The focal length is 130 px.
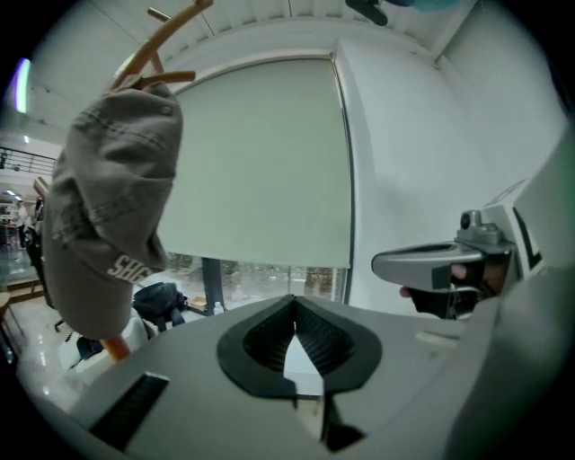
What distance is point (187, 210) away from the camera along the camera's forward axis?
796 mm

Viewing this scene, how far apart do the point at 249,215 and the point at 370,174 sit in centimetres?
62.5

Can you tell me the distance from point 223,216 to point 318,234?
0.56 m

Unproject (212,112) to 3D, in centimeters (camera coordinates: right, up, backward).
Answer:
(-59.2, 89.6, -76.3)

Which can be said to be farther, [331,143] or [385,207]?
[331,143]

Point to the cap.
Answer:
(106, 225)

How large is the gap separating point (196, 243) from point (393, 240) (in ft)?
3.50

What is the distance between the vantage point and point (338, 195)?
2.204 feet

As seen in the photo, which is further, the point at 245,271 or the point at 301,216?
the point at 245,271

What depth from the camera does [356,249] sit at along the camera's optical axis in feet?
2.14

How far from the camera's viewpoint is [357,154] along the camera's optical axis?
1.994ft

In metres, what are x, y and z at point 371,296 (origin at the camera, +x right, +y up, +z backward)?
(0.326, -0.267, -0.461)

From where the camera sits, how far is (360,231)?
0.62 m

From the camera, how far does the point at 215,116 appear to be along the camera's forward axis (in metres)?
0.76

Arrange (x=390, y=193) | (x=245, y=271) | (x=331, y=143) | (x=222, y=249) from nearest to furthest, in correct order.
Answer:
(x=390, y=193)
(x=331, y=143)
(x=222, y=249)
(x=245, y=271)

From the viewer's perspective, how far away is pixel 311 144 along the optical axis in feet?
2.24

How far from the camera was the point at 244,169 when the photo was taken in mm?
732

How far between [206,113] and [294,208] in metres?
1.06
